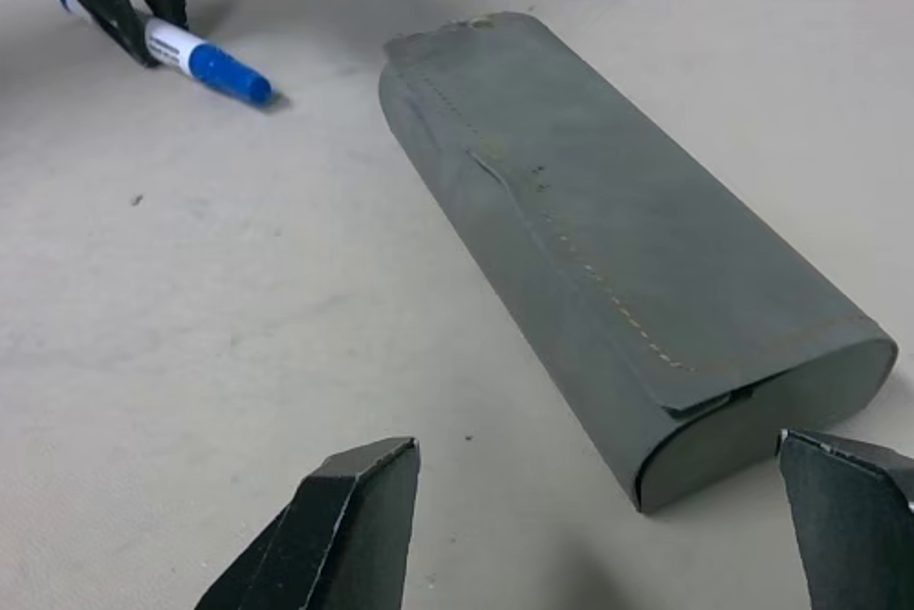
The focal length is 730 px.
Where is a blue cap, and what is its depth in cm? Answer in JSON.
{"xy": [213, 66], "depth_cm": 25.4}
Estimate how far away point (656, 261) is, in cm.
15.0
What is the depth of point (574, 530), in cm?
14.4
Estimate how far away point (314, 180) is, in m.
0.226
